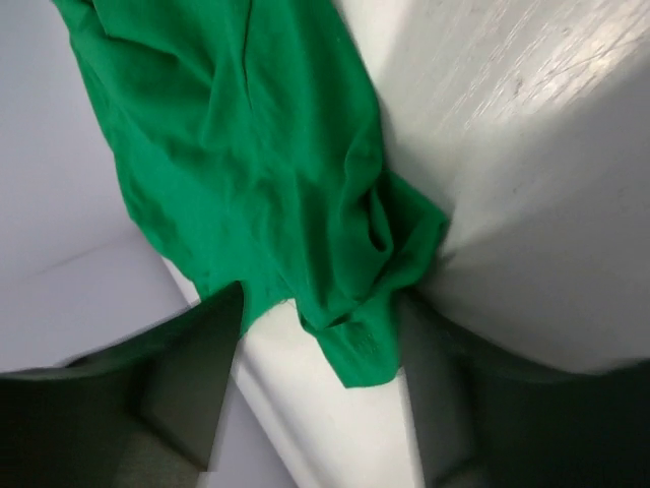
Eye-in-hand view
Prompt: Quick check: how far is the point at (x=244, y=177) from the point at (x=491, y=119)?
Options: 0.232 m | 0.390 m | 0.655 m | 0.138 m
Response: 0.138 m

Prompt: How far does the point at (x=194, y=24) lie from the point of view of this shot?
Options: 0.373 m | 0.178 m | 0.781 m | 1.637 m
Response: 0.178 m

Prompt: I'm wondering how far the point at (x=194, y=24) is from the point at (x=473, y=97).
Options: 0.273 m | 0.143 m | 0.075 m | 0.039 m
Response: 0.143 m

Prompt: Is the point at (x=621, y=114) in excess of 0.1 m from the lens?
Options: No | Yes
Response: No

Prompt: Which is closest to the camera between the point at (x=244, y=177) and the point at (x=491, y=119)?
Options: the point at (x=491, y=119) | the point at (x=244, y=177)
Response: the point at (x=491, y=119)

Prompt: What is the depth separation between the point at (x=205, y=397) and the point at (x=328, y=63), the farther of the two?
Options: 0.010 m | 0.021 m
Response: 0.021 m

Prompt: Can you estimate how far the point at (x=621, y=114) is from the point at (x=205, y=397)?
Options: 0.232 m | 0.108 m
Response: 0.108 m

